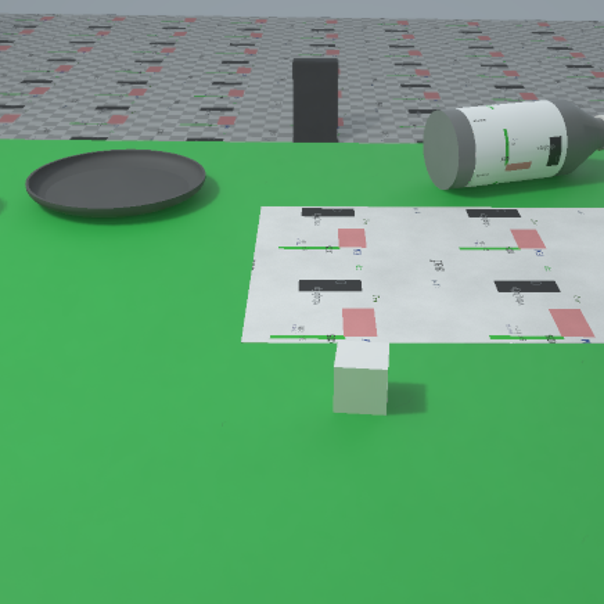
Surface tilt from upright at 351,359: 90 deg
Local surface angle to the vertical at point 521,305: 90 deg
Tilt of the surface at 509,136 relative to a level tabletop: 61 deg
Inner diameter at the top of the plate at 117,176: 5 inches
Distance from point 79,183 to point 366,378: 15 inches
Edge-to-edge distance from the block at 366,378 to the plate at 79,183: 10 inches
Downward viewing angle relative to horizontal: 27 deg
